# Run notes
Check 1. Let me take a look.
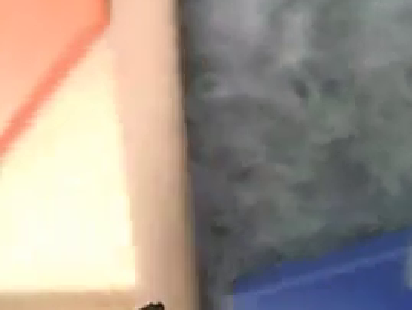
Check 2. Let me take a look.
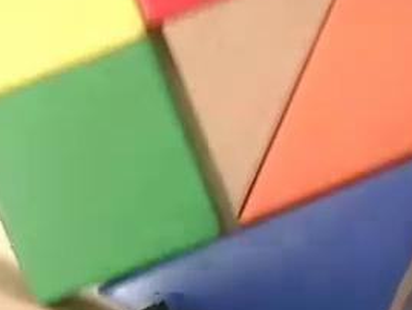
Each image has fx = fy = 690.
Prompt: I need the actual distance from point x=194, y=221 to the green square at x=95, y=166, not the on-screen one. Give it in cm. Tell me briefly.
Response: approx 1.9 centimeters

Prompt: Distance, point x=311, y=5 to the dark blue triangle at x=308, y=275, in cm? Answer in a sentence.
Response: The distance is about 4.6 centimeters.

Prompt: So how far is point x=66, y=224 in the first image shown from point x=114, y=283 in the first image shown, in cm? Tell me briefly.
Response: Just about 1.4 centimeters.

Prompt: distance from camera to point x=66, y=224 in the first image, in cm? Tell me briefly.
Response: 12.8 centimeters, roughly.

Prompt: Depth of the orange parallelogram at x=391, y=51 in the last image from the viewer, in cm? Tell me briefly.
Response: 11.9 centimeters from the camera.

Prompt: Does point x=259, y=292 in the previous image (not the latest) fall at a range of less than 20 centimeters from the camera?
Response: Yes

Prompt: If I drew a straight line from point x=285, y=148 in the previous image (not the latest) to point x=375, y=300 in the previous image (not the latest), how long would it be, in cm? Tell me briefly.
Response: Somewhere around 3.2 centimeters.

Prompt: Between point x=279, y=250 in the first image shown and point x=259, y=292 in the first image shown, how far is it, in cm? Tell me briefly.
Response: Best guess: 1.0 centimeters.

